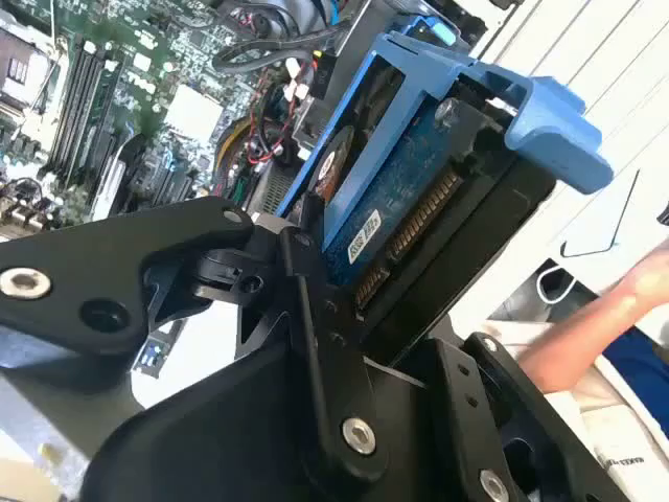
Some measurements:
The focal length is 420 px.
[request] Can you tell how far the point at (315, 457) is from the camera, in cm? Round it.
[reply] 6
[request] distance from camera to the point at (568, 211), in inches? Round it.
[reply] 19
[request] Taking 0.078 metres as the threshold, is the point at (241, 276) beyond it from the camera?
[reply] yes
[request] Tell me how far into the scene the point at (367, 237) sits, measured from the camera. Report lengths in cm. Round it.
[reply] 12
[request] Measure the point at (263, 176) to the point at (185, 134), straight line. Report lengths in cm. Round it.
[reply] 10
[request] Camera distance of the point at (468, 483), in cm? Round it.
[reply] 7
